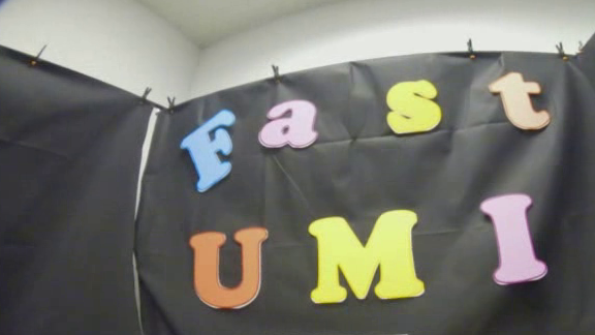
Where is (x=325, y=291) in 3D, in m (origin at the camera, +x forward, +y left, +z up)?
(0.958, -0.079, -0.431)

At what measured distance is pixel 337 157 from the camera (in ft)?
3.806

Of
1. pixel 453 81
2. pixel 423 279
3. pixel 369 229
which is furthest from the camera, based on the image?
pixel 453 81

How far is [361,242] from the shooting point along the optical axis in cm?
98.8

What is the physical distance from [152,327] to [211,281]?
40.6 centimetres

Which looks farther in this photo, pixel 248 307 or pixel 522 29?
pixel 522 29

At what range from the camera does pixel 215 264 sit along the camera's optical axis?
1.151 meters

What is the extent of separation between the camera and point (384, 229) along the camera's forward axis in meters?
0.977

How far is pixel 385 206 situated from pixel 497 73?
757mm

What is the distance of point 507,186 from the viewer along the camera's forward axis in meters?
0.877

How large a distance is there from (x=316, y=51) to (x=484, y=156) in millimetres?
1233

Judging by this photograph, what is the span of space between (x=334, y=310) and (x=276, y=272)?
0.811 ft

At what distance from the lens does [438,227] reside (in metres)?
0.913

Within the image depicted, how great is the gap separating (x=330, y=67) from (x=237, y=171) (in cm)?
62.4

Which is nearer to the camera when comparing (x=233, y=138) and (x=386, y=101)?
(x=386, y=101)

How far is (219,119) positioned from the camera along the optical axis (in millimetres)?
1447

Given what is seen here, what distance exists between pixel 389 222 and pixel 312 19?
67.44 inches

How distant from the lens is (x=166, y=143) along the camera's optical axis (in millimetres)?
1514

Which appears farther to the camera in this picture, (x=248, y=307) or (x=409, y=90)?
(x=409, y=90)

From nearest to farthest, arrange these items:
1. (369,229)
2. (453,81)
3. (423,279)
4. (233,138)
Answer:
(423,279) → (369,229) → (453,81) → (233,138)

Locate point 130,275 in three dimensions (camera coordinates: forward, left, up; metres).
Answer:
(1.244, 0.752, -0.456)

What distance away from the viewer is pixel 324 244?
40.53 inches

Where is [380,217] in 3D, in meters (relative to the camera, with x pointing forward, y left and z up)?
(1.001, -0.260, -0.176)
